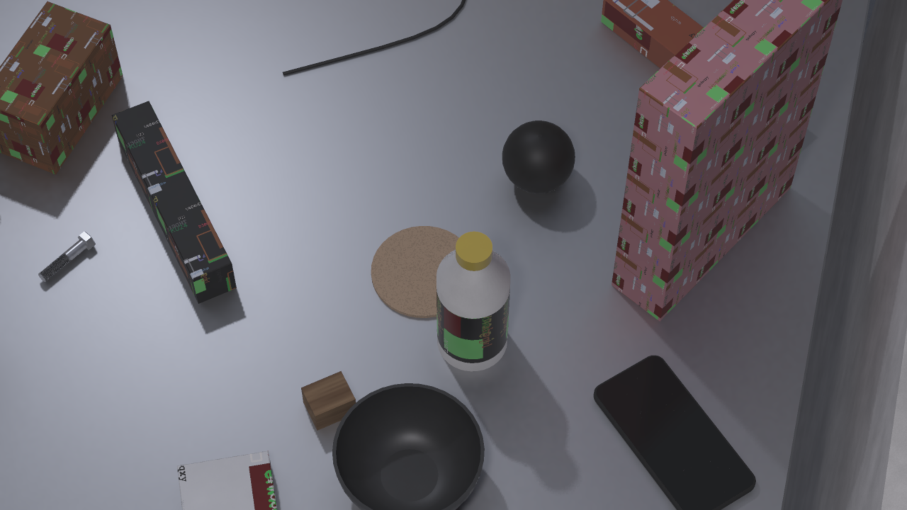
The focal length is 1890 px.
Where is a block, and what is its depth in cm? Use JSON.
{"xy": [328, 399], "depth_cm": 159.7}
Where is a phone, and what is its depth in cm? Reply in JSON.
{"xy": [674, 437], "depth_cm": 160.0}
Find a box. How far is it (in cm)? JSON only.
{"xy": [55, 86], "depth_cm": 170.4}
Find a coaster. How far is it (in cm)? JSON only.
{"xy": [411, 269], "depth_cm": 169.2}
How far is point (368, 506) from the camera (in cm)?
155.3
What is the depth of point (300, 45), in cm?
182.9
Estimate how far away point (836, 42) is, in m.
1.832
